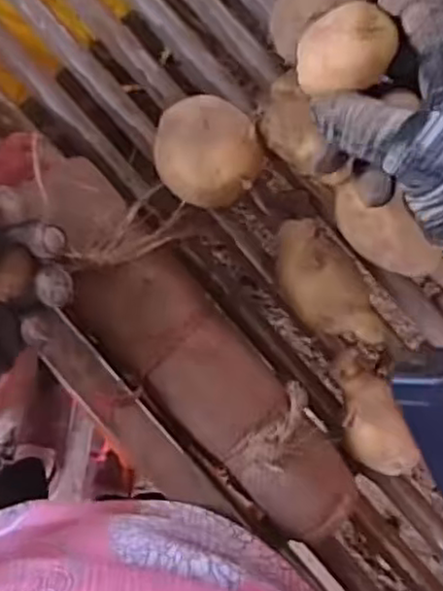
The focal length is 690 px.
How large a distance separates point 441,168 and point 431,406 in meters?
0.103

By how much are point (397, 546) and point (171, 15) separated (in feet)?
1.278

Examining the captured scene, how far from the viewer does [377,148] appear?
11.56 inches

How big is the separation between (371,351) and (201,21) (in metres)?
0.249

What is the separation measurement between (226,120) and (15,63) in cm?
15.7

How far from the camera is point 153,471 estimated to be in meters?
0.393

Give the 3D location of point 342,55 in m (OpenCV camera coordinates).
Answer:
(0.050, -0.100, 0.291)

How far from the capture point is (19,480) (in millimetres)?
1007

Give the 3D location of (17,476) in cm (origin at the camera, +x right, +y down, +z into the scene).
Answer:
(-30.7, 27.1, 101.4)

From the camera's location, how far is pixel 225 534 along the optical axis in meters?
0.375

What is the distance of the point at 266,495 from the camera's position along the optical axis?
406 millimetres

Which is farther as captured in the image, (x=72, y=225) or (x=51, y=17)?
(x=51, y=17)

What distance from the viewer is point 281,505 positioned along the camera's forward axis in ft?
1.330

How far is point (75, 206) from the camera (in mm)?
408

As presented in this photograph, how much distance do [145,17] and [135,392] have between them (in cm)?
25.6

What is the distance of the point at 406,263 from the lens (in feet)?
1.404

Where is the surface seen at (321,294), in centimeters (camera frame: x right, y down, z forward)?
(6.1, -0.1, 43.6)

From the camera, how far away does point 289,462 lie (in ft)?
1.323

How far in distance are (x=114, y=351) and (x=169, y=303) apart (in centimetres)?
4.3
